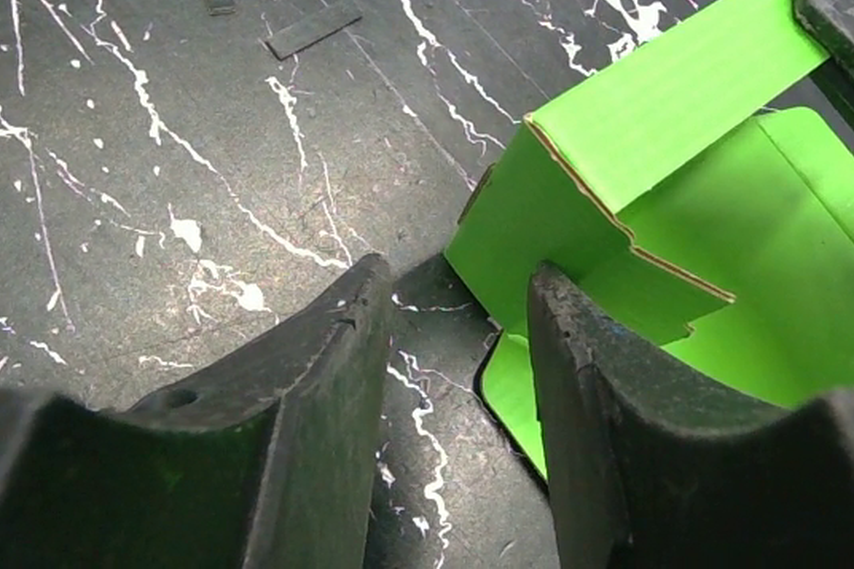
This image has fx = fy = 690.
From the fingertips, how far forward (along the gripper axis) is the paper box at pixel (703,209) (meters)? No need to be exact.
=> 0.06 meters
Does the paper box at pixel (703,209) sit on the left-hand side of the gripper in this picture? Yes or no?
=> No
